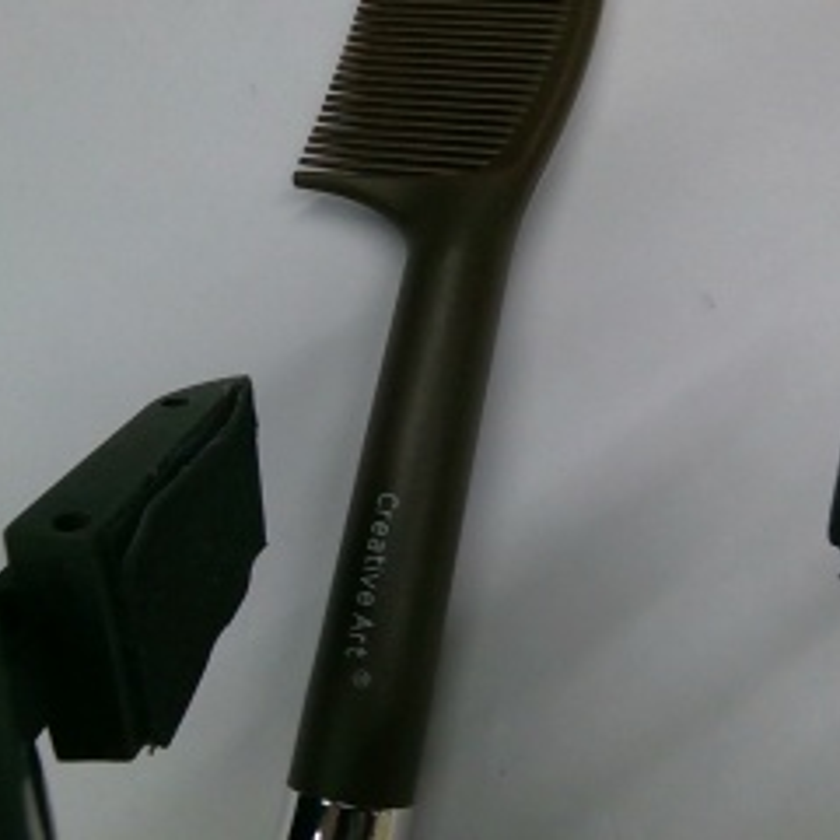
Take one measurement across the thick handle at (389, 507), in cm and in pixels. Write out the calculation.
Physical size: about 1.8 cm
Edges: (352, 501), (458, 520)
Size in the image = sqrt((458 - 352)^2 + (520 - 501)^2) = 108 px
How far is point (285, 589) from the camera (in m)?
0.132
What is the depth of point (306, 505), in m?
0.136
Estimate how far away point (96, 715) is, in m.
0.069
